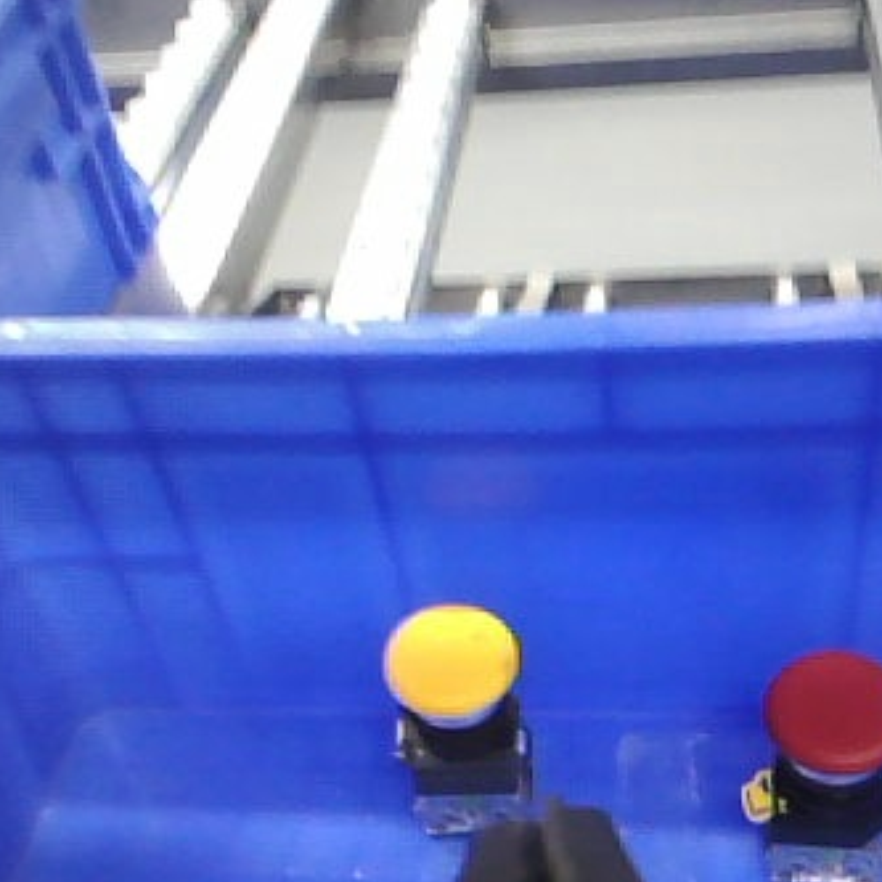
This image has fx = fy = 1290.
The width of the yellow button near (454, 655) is 3.7 cm.
